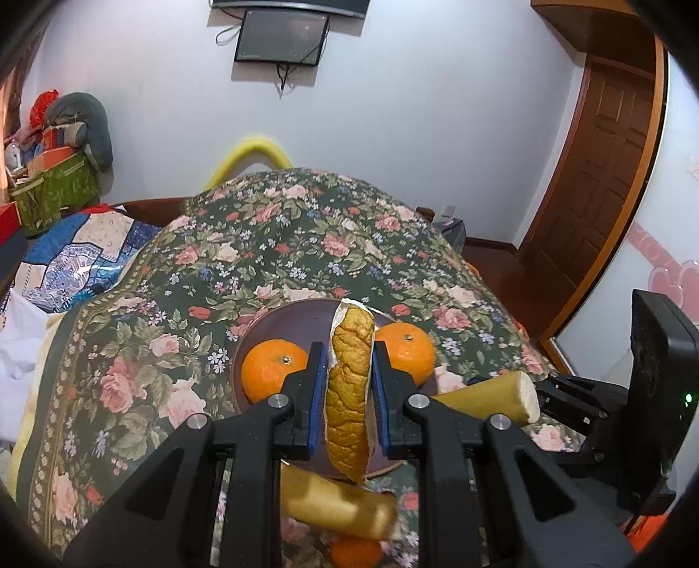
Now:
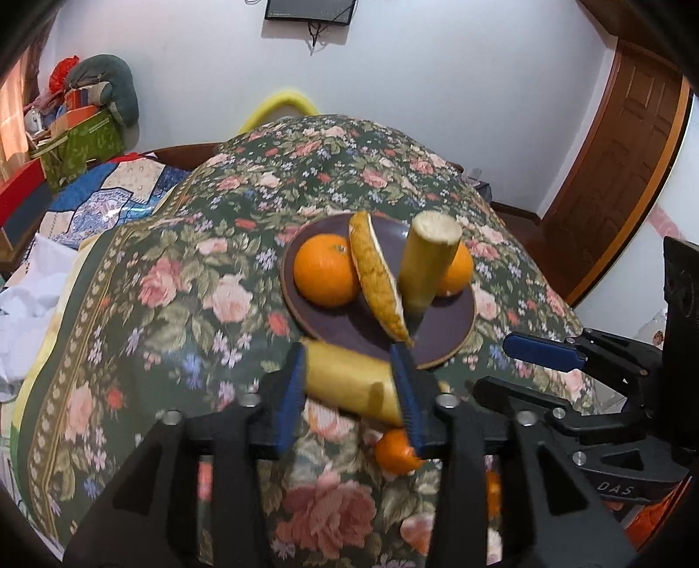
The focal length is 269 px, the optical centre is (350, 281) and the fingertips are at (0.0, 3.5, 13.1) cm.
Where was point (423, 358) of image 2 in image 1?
[377, 466]
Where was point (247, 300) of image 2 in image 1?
[200, 408]
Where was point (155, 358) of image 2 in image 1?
[122, 465]
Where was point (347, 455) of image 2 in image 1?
[306, 555]
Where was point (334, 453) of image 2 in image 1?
[293, 553]
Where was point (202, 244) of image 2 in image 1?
[155, 342]
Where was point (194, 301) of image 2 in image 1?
[150, 409]
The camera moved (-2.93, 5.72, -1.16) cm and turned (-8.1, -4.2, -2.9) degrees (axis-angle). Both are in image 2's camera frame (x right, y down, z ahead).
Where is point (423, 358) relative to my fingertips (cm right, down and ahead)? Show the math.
In image 1: (377, 466)
Lens distortion: too large to triangulate
Depth by eye ≈ 20.5 cm
Right of the camera ≈ 5.9 cm
Down from the camera ≈ 6.2 cm
Offset = (right, down, depth) − fingertips = (5.9, 6.2, 20.5) − (0.0, 3.5, 13.1) = (5.9, 2.7, 7.4) cm
Is that point where the fingertips would close? no
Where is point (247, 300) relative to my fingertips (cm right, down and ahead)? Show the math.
In image 1: (200, 408)
Lens distortion: too large to triangulate
Depth by eye ≈ 21.7 cm
Right of the camera ≈ -8.8 cm
Down from the camera ≈ 1.6 cm
Offset = (right, down, depth) − fingertips = (-8.8, 1.6, 21.7) − (0.0, 3.5, 13.1) = (-8.8, -1.9, 8.6) cm
Is that point where the fingertips would close? no
